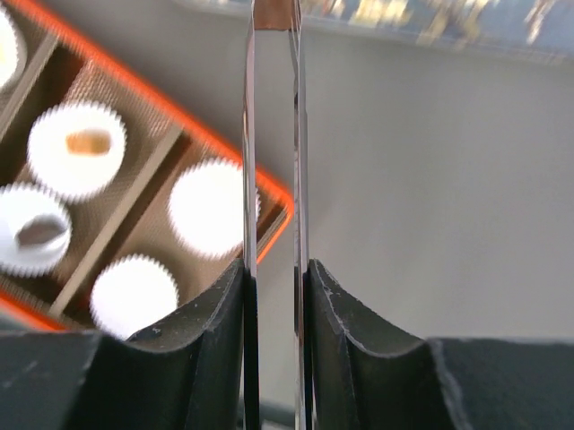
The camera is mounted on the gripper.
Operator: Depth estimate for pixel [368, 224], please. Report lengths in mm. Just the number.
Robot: 320
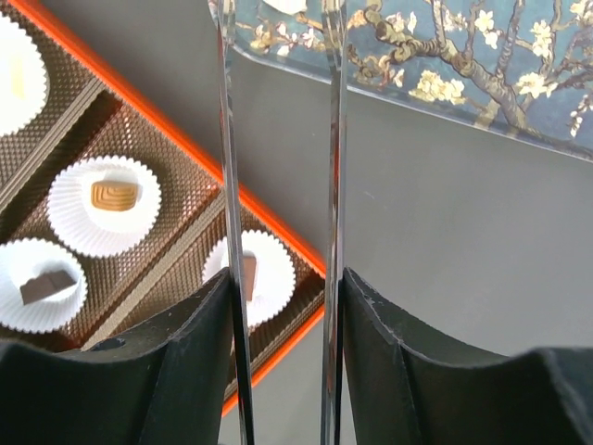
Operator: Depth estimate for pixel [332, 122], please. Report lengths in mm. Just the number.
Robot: 284
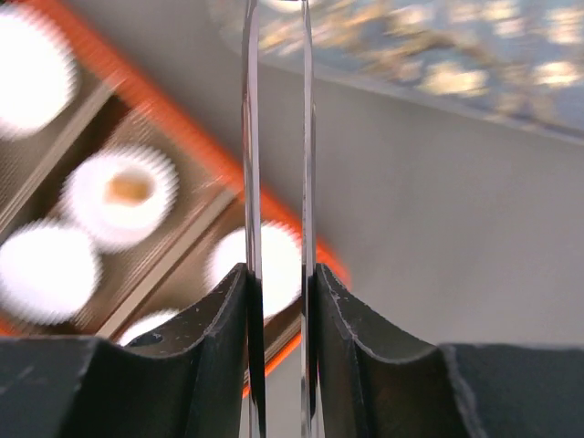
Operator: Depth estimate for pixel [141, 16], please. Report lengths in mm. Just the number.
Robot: 260
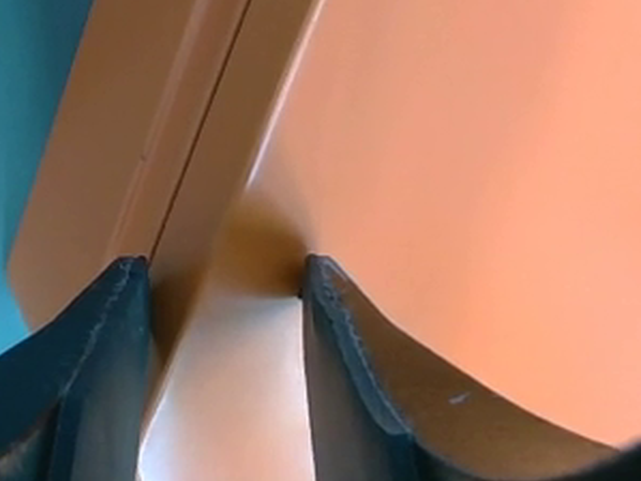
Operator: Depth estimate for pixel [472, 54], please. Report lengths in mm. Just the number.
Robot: 144
